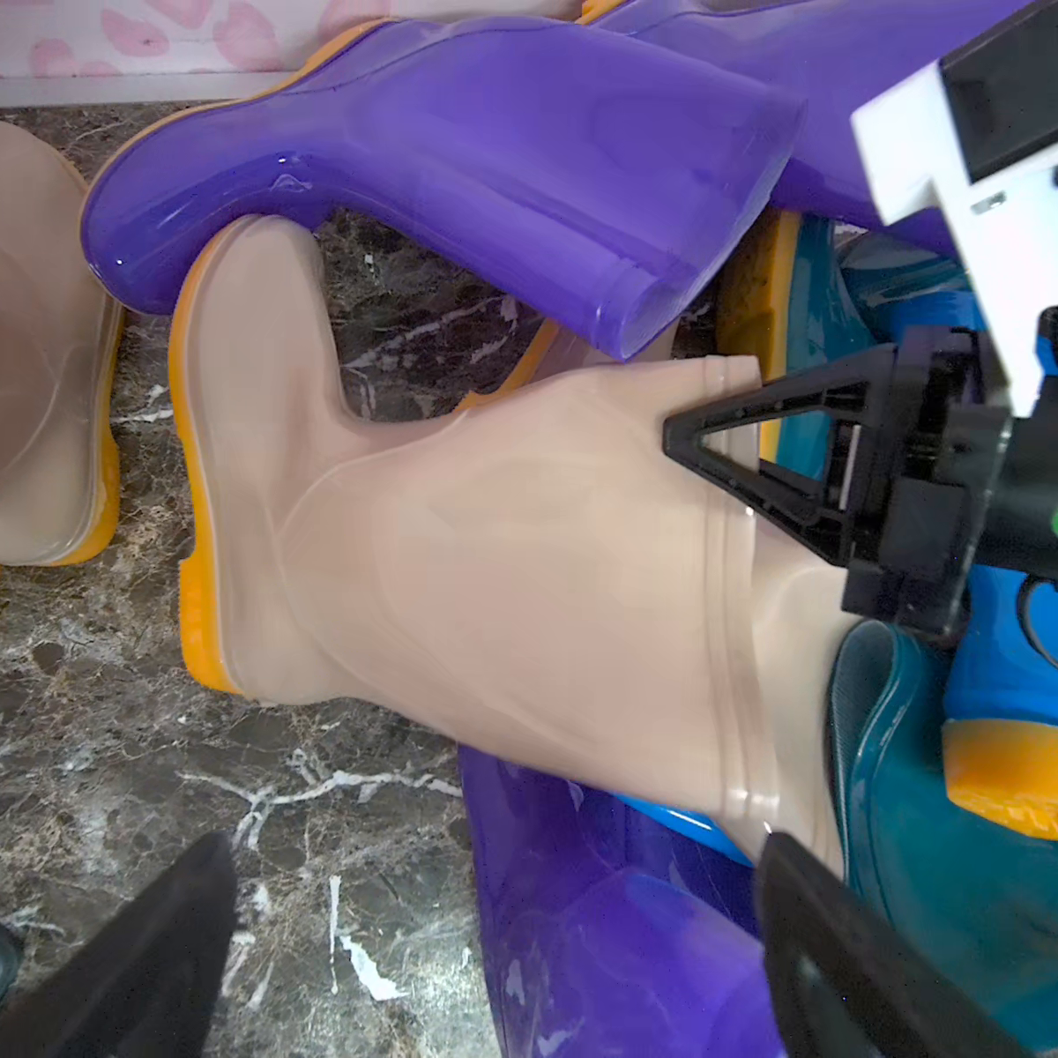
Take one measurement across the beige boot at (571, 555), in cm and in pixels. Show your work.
Real size ≈ 33.5 cm
Edge pixels: (183, 441), (843, 636)
Apparent size = sqrt((843 - 183)^2 + (636 - 441)^2) = 688 px
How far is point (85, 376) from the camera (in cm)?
32.1
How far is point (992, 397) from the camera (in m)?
0.164
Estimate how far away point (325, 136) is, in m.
0.303
